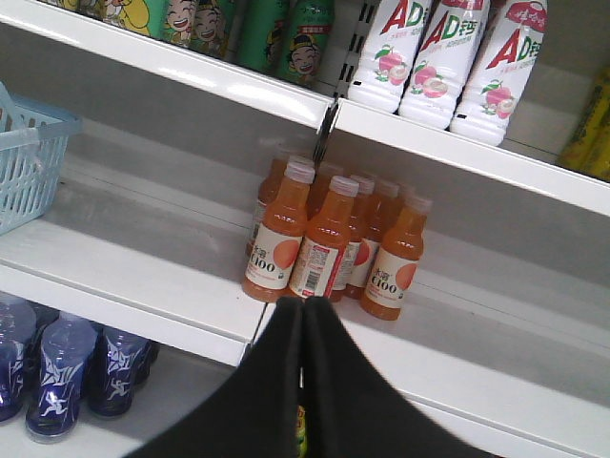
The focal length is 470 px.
How far off is the shelf board at (253, 90) from the hand's fingertips (mm)? No need to be exact. Answer: My estimate: 392 mm.
